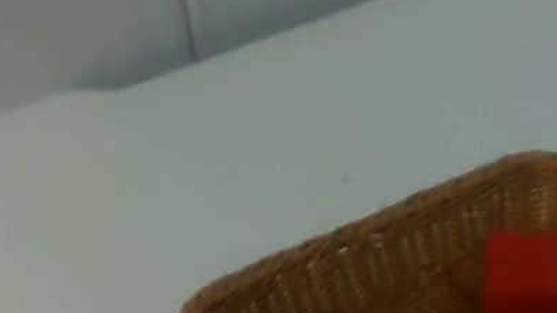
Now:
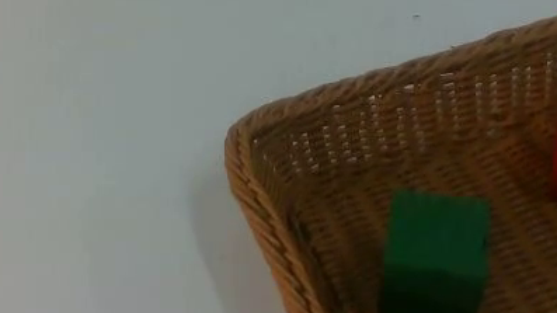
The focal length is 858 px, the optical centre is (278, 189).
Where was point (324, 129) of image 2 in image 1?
[270, 297]
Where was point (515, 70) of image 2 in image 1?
[436, 225]
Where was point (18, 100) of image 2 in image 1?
out of view
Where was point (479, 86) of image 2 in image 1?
[405, 242]
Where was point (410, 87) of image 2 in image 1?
[343, 250]
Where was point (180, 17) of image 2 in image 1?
[131, 202]
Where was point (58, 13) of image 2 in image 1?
[16, 210]
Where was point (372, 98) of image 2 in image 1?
[310, 265]
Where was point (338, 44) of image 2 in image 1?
[278, 212]
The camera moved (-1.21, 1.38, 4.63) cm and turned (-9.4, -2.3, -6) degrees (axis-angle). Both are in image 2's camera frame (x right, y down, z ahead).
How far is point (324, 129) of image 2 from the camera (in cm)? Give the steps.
Same point in image 1: (270, 297)
Lens distortion: small
With the camera's turn undone = (270, 297) rotated by (9.4, 2.3, 6) degrees = (301, 156)
Shift in y = 156 - 129 = 27 px
Pixels from centre = 156 - 189 = -33 px
Depth = (focal length * move down - pixels from centre * move ahead) / shift = (858 * 1.38 - (-33) * 4.63) / 27 = (1184.04 - (-152.79)) / 27 = 1336.83 / 27 = 49.5 cm
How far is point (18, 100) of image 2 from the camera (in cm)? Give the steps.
Same point in image 1: out of view, so can't triangulate
Depth ≈ 57.6 cm
